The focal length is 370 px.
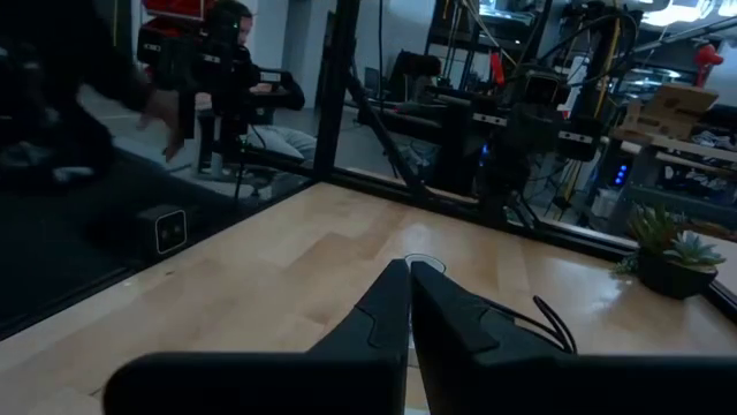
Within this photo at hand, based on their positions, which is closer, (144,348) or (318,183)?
(144,348)

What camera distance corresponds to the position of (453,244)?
59.7 cm

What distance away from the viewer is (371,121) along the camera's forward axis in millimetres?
751

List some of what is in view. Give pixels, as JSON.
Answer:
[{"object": "person", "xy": [243, 29]}]

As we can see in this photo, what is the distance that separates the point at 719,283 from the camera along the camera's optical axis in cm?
62.2

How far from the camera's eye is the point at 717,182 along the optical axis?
232.7cm

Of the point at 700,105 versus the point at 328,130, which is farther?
the point at 700,105

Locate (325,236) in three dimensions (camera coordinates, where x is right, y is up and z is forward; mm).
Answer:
(-63, -39, 535)

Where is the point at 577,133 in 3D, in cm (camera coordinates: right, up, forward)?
(30.5, 11.2, 54.7)

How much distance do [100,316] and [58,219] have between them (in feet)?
0.675

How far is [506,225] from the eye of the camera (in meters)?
0.710

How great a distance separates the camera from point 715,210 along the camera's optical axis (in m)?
2.106

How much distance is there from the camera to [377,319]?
70 millimetres

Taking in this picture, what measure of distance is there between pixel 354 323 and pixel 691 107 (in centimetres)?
283.2

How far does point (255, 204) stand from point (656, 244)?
62.8 centimetres

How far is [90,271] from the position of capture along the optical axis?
36.5 centimetres

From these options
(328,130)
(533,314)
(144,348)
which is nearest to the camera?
(144,348)

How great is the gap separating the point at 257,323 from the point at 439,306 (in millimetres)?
304
